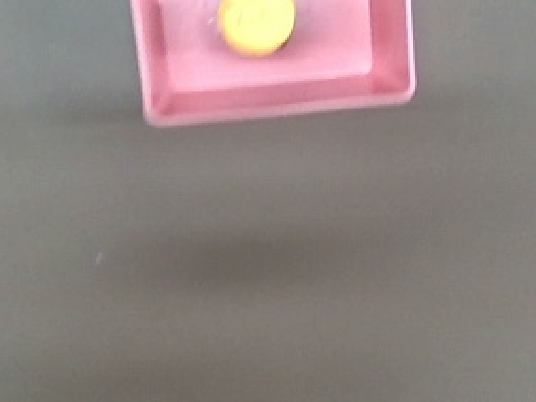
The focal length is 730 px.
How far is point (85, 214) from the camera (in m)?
0.472
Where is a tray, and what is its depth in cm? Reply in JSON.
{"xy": [376, 4], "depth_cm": 43.3}
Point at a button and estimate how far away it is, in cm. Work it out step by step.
Pixel: (251, 16)
Edges: (217, 16), (295, 16)
Apparent size = 295 - 217 = 78 px
True size ≈ 3.9 cm
Depth = focal length · true size / apparent size = 730 · 3.9 / 78 = 36.5 cm
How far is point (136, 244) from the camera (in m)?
0.477
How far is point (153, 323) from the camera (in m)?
0.491
